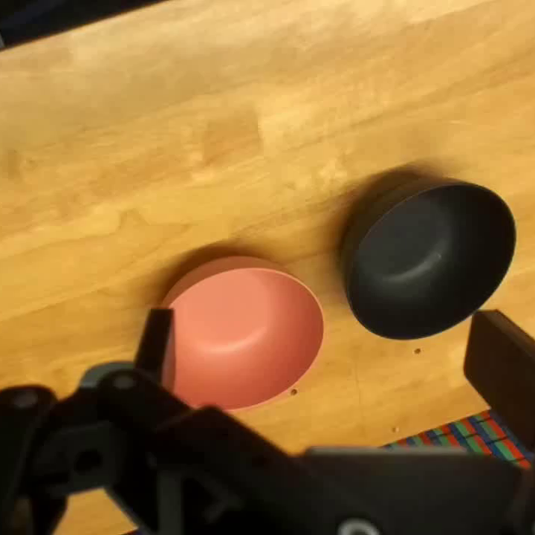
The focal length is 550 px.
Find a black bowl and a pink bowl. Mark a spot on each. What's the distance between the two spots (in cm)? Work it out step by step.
Black bowl: pixel (429, 242), depth ≈ 57.9 cm
Pink bowl: pixel (247, 313), depth ≈ 58.3 cm
Offset across the image ≈ 20.6 cm
Depth offset = 58.3 − 57.9 = 0.4 cm
Distance = √(offset across the image² + depth offset²) = √(20.6² + 0.4²) = 20.6 cm
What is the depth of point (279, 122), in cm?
48.8
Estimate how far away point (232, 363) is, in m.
0.599
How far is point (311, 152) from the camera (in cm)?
50.9
